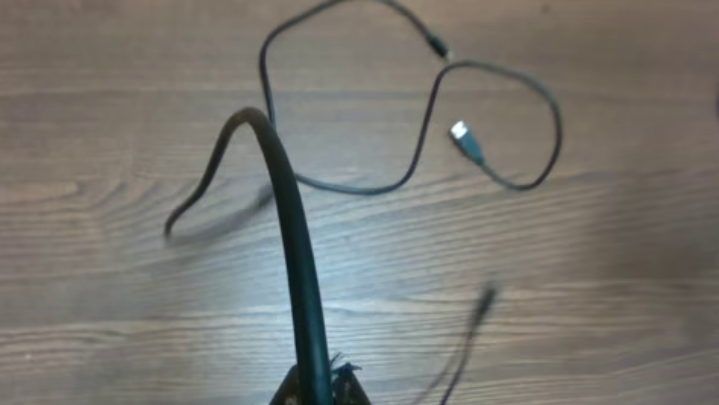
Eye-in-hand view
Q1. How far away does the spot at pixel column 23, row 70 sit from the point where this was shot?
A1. approximately 433 mm

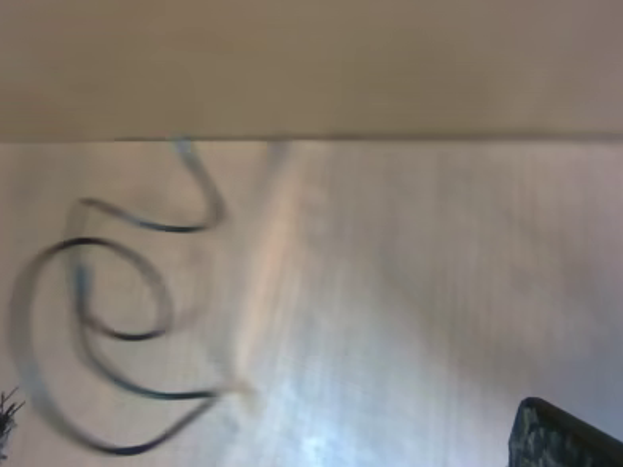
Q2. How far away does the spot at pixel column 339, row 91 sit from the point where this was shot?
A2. approximately 392 mm

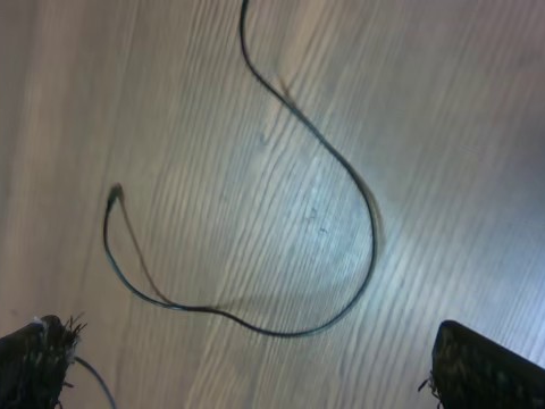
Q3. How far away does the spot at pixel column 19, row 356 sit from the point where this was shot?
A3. approximately 72 mm

